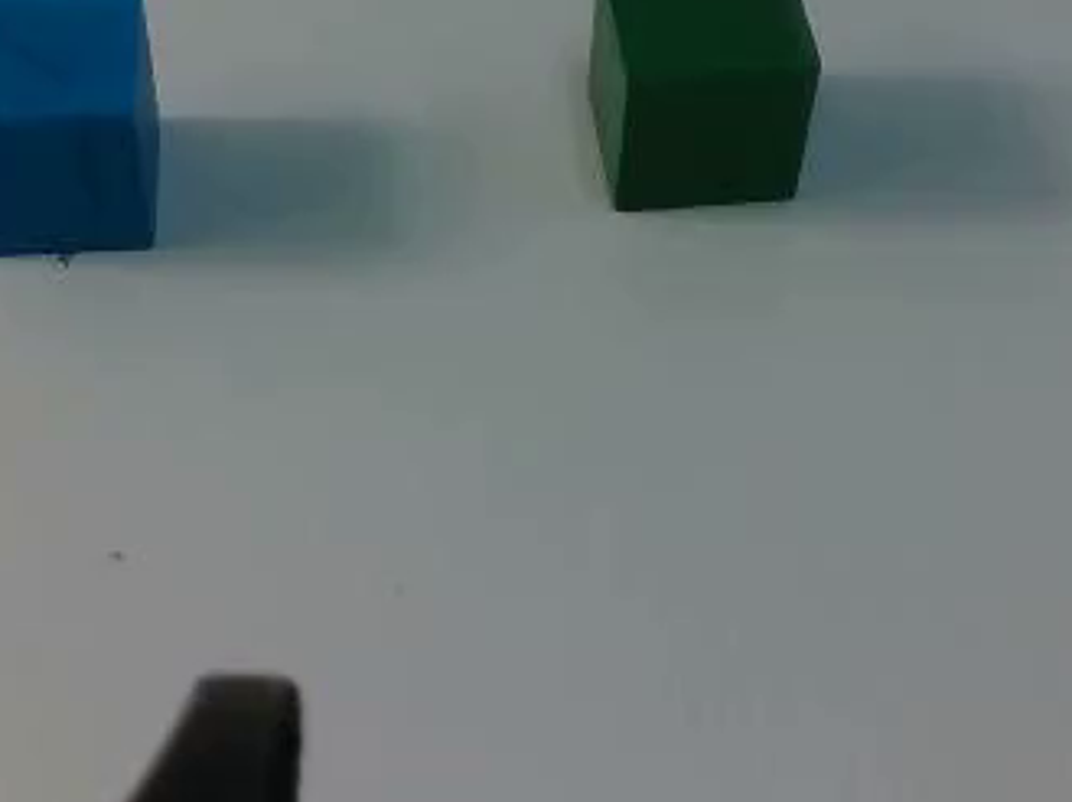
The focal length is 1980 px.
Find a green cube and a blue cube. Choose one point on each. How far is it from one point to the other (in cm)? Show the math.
Green cube: pixel (705, 73), depth ≈ 48.9 cm
Blue cube: pixel (47, 118), depth ≈ 48.0 cm
Offset across the image ≈ 16.1 cm
Depth offset = 48.9 - 48.0 = 0.9 cm
Straight-line distance = √(offset across the image² + depth offset²) = √(16.1² + 0.9²) = 16.1 cm
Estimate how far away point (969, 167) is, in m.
0.531
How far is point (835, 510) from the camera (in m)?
0.461
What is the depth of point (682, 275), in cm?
50.9
